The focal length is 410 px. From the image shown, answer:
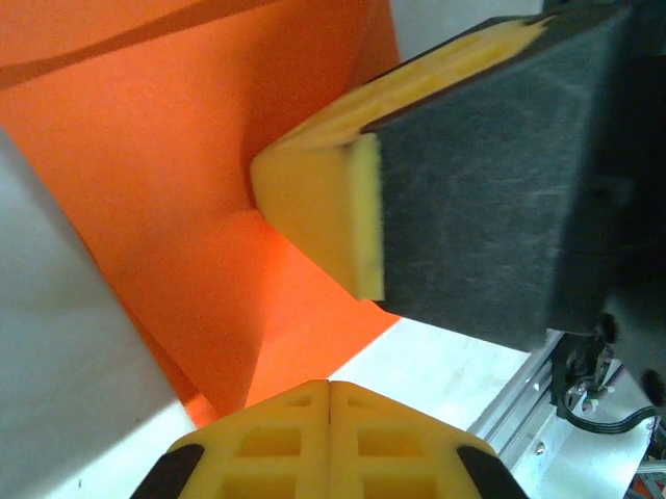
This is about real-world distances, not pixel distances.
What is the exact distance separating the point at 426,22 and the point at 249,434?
0.123 meters

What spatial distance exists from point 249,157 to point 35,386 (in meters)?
0.064

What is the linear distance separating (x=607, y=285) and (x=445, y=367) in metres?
0.115

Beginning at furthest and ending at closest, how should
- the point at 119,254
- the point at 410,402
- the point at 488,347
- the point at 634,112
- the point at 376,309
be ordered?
the point at 488,347 > the point at 410,402 > the point at 376,309 > the point at 119,254 > the point at 634,112

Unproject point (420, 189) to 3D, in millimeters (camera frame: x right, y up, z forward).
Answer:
(15, 10, 66)

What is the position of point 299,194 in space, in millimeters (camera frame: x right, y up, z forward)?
(-5, 11, 81)

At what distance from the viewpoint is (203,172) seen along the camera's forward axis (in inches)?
3.53

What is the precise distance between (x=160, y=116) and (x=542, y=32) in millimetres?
70

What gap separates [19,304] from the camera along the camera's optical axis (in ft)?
0.241

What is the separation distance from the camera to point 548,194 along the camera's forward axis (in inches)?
2.49

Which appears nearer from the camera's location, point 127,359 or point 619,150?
point 619,150

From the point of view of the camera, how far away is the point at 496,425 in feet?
0.779

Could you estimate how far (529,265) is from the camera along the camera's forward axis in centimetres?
7.0

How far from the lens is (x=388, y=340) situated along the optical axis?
0.487 ft

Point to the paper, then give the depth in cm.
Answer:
(187,187), 8.8 cm

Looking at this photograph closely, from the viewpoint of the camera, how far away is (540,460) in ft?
0.979

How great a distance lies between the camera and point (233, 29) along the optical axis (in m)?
0.087

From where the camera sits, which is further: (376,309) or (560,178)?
(376,309)
